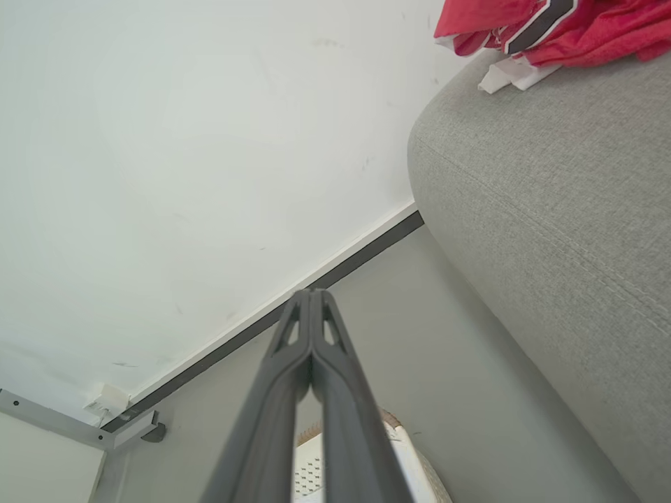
Operator: Work out how far point column 205, row 168 is from the camera's viewpoint. Report lengths in centimeters. Roughly is fine.
Robot: 67 centimeters
Operator: How long would a straight line from point column 205, row 168 to point column 51, row 357 be? Report lengths in centimeters. Roughly is fine.
Robot: 71 centimeters
Operator: Between point column 286, row 154 and point column 602, row 102, how far is it? Report lengths in centimeters. Roughly is fine.
Robot: 53 centimeters
Operator: What's the range from the camera to point column 80, row 464? Report lengths in centimeters. Roughly is fine.
Robot: 76 centimeters
Operator: Work out how far point column 286, row 154 is from the camera's viewpoint. Report lengths in centimeters. Roughly is fine.
Robot: 68 centimeters
Operator: How much distance separates the camera from point column 40, row 86? Report lengths in centimeters. Roughly is fine.
Robot: 54 centimeters
Operator: How far back is point column 153, row 408 relative to point column 602, row 102, as seen by the camera? Report lengths in centimeters. Roughly is fine.
Robot: 75 centimeters
